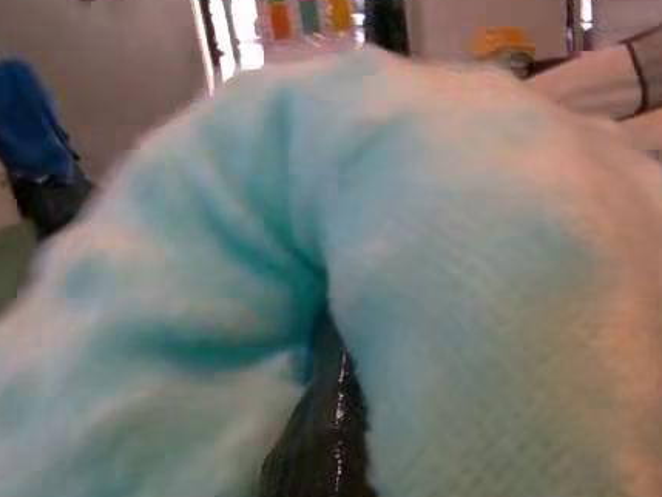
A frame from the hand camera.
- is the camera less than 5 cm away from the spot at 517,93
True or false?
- False.
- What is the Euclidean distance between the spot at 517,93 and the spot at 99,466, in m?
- Roughly 0.071 m.
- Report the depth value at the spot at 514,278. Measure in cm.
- Roughly 5.6 cm.
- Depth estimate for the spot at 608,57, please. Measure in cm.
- Roughly 72.6 cm.
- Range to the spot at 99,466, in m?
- Roughly 0.085 m.
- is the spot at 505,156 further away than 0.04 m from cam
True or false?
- True.
